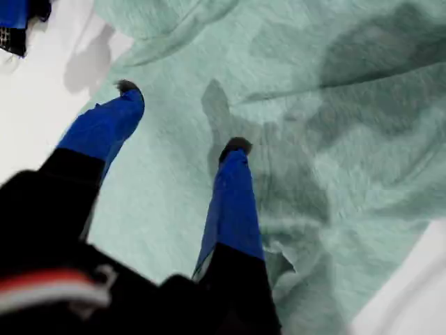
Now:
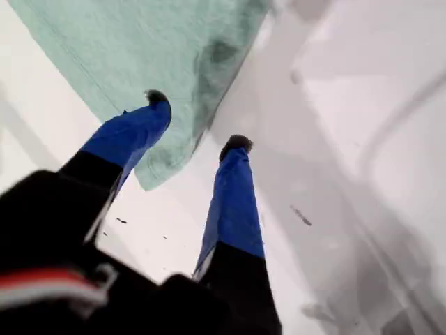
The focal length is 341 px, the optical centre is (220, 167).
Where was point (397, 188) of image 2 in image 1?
out of view
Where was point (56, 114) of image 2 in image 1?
out of view
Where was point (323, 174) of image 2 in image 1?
out of view
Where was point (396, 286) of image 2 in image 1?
out of view
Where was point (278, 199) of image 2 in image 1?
out of view
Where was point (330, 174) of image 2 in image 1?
out of view
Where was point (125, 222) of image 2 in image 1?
out of view
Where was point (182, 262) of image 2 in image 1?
out of view
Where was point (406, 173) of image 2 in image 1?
out of view
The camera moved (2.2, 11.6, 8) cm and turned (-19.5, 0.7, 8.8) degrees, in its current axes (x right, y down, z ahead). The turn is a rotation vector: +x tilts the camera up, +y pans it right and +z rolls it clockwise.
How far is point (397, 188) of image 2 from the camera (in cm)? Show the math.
Match in image 1: out of view, so can't triangulate
Depth by eye ≈ 17.4 cm
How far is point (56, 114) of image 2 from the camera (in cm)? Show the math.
Match in image 1: out of view, so can't triangulate
Depth by eye ≈ 28.4 cm
